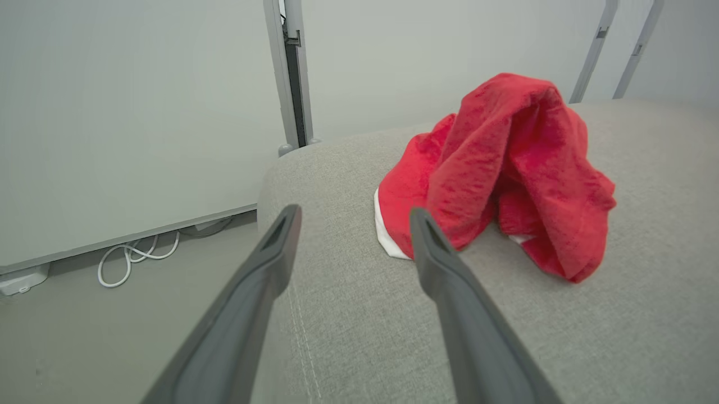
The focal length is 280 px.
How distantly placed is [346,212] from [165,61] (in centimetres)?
52.9

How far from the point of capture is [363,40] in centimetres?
65.8

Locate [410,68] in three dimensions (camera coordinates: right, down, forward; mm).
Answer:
(145, -362, 743)

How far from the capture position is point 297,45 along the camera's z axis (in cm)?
61.4

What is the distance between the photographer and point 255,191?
767 mm

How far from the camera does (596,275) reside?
21.1 cm

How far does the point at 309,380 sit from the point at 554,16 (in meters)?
1.143

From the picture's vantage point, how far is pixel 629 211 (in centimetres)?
27.0

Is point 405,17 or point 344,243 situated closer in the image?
point 344,243

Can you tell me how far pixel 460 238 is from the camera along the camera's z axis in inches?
8.66

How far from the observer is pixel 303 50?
2.040 feet

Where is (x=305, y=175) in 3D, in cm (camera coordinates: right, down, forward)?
(-7.1, -3.4, 37.6)

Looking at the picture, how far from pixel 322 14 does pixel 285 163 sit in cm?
39.0

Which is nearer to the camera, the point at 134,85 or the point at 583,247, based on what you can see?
the point at 583,247

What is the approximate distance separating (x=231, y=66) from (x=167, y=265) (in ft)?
1.750

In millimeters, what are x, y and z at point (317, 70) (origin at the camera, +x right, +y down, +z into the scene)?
(-98, -315, 660)

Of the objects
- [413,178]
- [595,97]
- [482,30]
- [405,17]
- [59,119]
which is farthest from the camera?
[595,97]

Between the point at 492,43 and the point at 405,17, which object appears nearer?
the point at 405,17

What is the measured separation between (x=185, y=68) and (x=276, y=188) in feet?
1.287

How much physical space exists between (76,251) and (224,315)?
2.960 ft

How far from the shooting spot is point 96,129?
54.1 cm

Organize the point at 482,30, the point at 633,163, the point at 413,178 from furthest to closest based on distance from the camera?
the point at 482,30, the point at 633,163, the point at 413,178

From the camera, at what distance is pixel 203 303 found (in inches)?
24.25
